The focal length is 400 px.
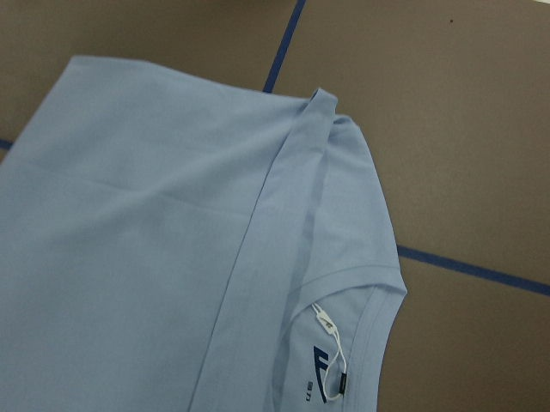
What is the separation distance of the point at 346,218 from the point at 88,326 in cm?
23.0

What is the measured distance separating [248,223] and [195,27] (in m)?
0.26

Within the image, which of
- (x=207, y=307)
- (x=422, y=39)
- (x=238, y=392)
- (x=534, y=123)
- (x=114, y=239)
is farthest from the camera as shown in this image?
(x=422, y=39)

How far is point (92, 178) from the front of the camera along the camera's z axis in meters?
0.36

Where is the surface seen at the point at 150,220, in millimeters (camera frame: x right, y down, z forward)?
(-110, 14, 348)

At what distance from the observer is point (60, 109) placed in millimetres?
398

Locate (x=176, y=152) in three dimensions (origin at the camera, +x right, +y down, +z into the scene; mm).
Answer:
(-95, -50, 381)

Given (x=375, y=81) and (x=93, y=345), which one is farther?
(x=375, y=81)

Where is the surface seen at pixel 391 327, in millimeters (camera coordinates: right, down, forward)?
(92, 98, 317)

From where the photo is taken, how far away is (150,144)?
383 millimetres

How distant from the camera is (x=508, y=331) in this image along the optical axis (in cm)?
32.0

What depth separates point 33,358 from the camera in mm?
295

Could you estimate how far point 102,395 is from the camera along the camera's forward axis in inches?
11.28

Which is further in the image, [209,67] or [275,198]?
[209,67]

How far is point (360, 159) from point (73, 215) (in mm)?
268

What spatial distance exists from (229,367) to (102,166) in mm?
215

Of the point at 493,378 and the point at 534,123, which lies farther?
the point at 534,123

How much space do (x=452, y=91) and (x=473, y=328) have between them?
255 millimetres

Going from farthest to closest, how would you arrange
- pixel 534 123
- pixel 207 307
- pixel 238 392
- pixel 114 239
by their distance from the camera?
1. pixel 534 123
2. pixel 114 239
3. pixel 207 307
4. pixel 238 392

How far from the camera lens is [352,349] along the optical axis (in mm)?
307

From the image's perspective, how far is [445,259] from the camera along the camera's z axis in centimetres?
34.6

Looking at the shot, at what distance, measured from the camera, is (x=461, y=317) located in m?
0.32

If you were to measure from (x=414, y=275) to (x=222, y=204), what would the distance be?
0.18m
